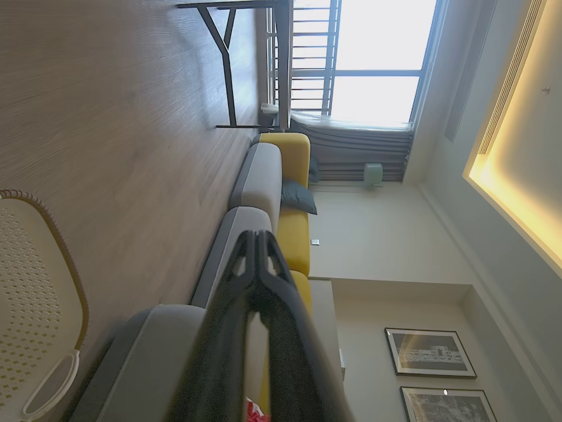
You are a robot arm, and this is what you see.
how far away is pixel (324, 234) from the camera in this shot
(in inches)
119
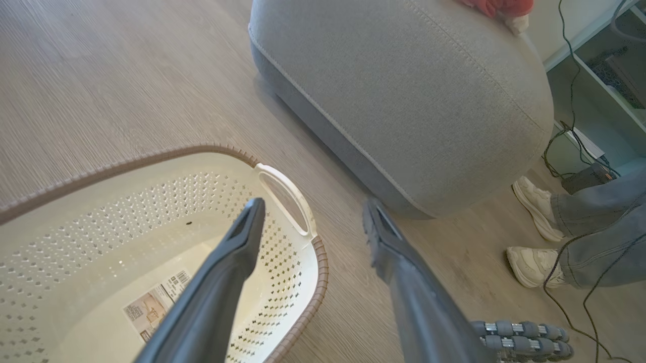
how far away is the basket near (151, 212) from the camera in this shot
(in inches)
12
